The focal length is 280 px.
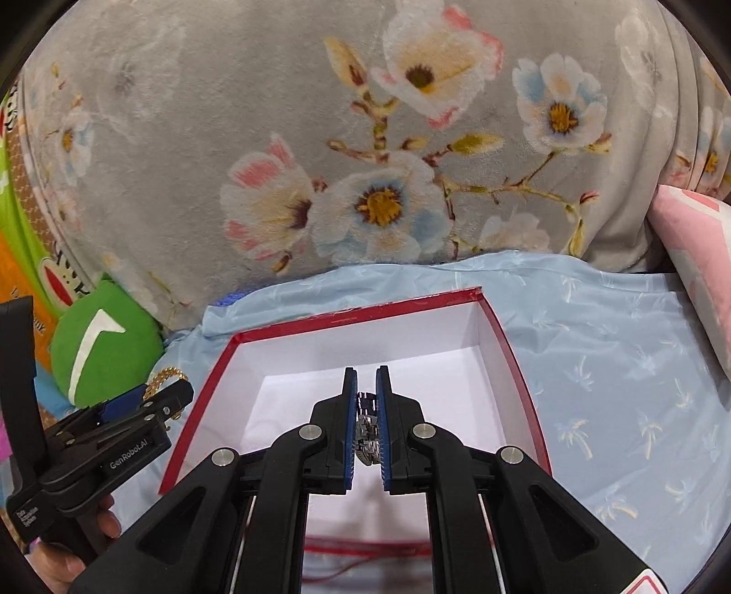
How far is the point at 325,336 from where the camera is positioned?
1.155ft

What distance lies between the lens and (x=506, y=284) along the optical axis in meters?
0.365

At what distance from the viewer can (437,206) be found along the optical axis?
39.7 centimetres

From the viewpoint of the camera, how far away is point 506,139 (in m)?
0.303

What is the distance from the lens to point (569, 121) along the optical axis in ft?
0.848

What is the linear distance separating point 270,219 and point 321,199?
89mm

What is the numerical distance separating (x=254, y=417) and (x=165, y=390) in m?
0.218

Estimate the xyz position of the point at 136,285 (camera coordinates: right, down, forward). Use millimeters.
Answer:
(-523, -49, 485)

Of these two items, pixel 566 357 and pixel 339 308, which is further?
pixel 339 308

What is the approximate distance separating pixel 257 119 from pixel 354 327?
1.003ft

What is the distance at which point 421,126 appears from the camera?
307mm

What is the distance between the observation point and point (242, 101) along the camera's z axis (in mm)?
273

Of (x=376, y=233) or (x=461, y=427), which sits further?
(x=376, y=233)

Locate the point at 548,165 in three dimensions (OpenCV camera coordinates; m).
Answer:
(0.266, -0.208, 0.314)

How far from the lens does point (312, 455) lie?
71mm

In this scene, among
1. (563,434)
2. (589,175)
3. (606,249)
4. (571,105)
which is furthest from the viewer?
(606,249)

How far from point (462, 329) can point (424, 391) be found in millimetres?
88
